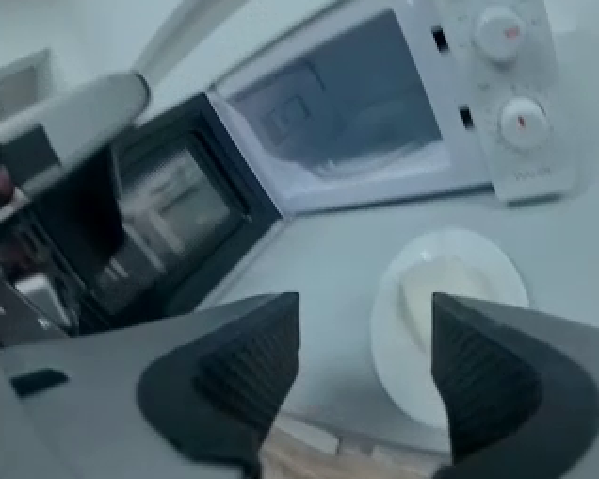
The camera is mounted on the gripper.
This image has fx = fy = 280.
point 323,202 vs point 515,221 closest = Point 515,221
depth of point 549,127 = 15.7 centimeters
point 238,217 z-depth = 45.0 centimeters
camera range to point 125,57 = 142.1 centimeters
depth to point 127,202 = 36.0 centimeters
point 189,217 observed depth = 41.3 centimeters
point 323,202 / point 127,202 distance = 26.9 centimeters
